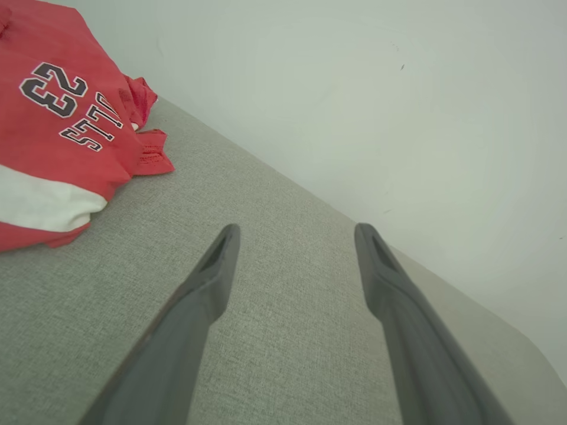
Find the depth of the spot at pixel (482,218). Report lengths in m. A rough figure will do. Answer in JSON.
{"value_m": 0.64}
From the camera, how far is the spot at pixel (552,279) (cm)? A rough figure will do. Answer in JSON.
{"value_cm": 69}
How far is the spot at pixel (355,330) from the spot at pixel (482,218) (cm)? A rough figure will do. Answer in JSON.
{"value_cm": 54}
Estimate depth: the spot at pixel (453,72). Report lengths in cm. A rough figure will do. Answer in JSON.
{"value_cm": 52}
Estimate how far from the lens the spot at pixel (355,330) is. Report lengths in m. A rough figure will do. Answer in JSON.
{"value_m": 0.28}
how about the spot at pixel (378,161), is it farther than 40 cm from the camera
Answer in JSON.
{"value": true}
